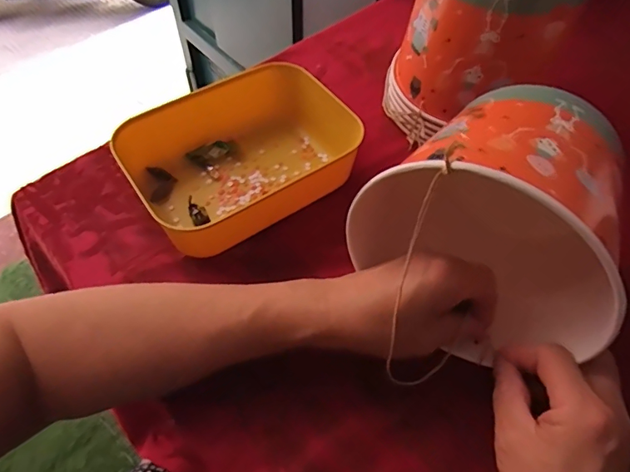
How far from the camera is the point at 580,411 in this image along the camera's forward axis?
0.823ft

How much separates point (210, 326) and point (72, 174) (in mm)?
246

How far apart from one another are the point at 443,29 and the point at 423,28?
0.033 m

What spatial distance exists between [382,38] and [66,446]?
1.064m

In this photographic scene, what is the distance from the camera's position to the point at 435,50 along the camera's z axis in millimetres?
407

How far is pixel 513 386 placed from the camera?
291mm

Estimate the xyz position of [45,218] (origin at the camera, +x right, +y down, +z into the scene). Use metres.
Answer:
(-0.235, -0.015, 0.409)

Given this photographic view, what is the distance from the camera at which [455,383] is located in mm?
328

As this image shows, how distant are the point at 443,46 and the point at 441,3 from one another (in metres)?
0.033

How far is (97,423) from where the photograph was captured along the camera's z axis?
108.0 centimetres

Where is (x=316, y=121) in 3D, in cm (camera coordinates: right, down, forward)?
(0.2, -11.6, 47.8)

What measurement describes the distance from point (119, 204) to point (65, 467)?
0.897 meters

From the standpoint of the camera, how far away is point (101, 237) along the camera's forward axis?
402mm

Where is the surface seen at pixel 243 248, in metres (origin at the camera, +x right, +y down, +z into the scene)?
(-0.061, 0.010, 0.398)

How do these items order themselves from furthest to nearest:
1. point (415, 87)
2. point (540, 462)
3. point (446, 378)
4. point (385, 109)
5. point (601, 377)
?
point (385, 109)
point (415, 87)
point (446, 378)
point (601, 377)
point (540, 462)

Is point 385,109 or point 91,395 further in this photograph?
point 385,109

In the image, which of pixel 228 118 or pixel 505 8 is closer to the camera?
pixel 505 8

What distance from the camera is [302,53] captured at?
1.842 feet

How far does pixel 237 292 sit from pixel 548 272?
24.8 centimetres

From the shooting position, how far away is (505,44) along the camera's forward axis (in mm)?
377

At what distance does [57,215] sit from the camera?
16.40 inches

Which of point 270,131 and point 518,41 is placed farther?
point 270,131

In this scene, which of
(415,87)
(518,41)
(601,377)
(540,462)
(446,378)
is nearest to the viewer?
(540,462)
